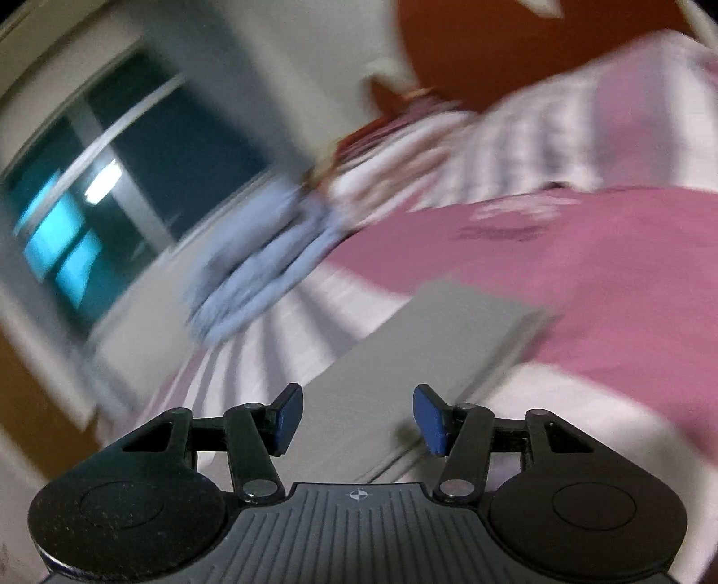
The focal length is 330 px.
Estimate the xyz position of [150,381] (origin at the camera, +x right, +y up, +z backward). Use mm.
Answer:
(-1205, -397, -1629)

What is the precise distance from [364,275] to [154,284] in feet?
5.06

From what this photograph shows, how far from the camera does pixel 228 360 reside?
2.364 ft

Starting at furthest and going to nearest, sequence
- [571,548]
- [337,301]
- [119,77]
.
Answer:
[119,77] > [337,301] > [571,548]

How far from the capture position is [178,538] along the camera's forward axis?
0.125ft

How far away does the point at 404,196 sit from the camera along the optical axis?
882 millimetres

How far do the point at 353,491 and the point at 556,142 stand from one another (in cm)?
50.6

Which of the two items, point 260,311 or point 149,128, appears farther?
point 149,128

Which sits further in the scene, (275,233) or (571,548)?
(275,233)

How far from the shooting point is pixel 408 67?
0.92 m

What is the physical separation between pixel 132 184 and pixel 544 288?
2048 mm

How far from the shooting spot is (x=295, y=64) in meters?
1.54

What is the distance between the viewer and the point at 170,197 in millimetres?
1594

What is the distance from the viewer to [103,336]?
5.007 ft

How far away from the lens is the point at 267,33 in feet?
4.70

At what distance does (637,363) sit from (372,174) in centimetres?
82.9

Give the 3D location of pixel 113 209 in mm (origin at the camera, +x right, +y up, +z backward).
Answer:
(-1420, 590, -1481)

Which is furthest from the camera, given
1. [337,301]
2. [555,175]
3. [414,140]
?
[414,140]

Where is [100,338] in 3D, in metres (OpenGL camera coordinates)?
(-1.507, -0.152, -1.521)

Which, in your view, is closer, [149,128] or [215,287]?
[215,287]

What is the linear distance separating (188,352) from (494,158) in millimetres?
1744

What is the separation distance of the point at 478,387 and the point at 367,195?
768 millimetres

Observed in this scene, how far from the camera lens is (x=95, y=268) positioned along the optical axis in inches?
58.65
